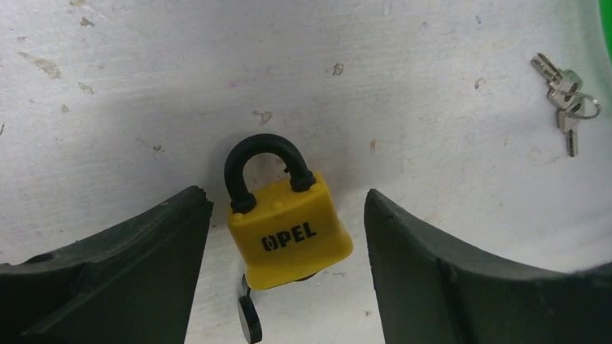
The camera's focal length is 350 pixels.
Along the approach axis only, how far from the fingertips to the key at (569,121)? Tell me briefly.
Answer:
The key at (569,121): 2.4 in.
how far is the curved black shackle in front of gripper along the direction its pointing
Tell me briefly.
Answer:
The curved black shackle: 0.5 in.
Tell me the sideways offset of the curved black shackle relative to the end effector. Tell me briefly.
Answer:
Roughly 0.3 in to the left.
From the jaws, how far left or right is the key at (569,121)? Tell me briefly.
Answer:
Roughly 6.4 in to the right for the key at (569,121).
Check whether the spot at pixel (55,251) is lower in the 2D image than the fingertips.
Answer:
Yes.
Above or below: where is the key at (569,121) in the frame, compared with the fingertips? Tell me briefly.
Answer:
In the frame, the key at (569,121) is above the fingertips.
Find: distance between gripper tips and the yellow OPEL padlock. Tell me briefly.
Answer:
Roughly 0.7 in.
